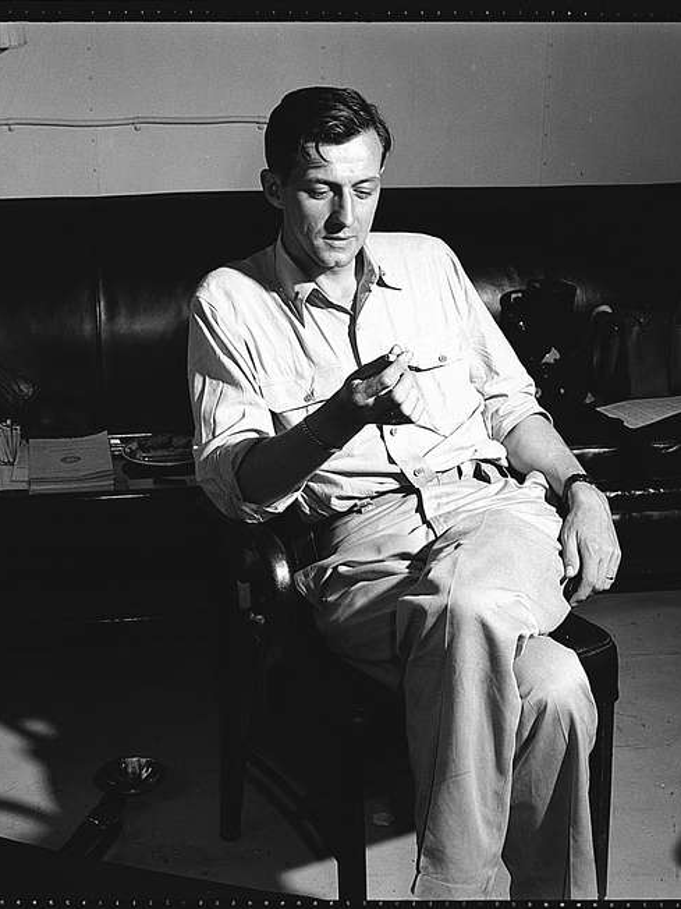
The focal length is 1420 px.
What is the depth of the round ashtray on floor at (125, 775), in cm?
275.2
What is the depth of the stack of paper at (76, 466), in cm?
311.7
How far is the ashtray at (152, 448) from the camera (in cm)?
319.5
